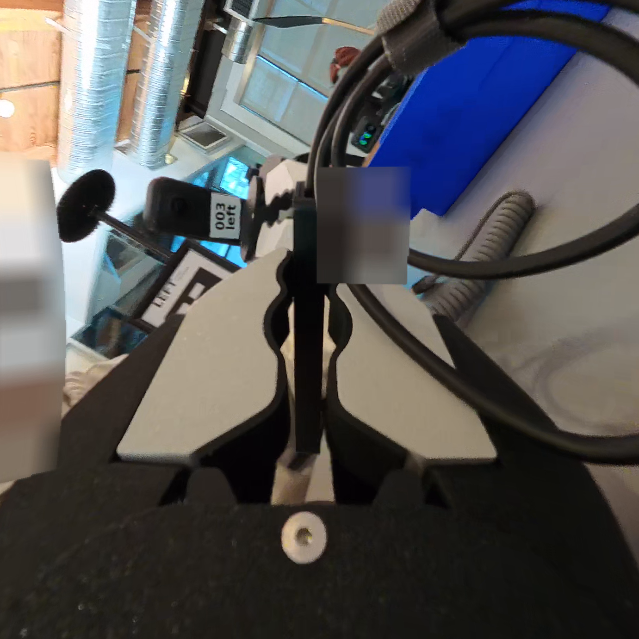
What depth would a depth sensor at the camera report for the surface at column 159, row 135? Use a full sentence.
Relative to the camera, the surface at column 159, row 135 sits at a depth of 353.9 cm.

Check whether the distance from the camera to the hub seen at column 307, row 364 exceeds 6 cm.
yep

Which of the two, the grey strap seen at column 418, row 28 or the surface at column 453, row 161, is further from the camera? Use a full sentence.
Of the grey strap seen at column 418, row 28 and the surface at column 453, row 161, the one farther from the camera is the surface at column 453, row 161.

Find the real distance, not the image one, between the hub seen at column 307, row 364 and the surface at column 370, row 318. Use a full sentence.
The distance of the hub seen at column 307, row 364 from the surface at column 370, row 318 is about 4.6 cm.

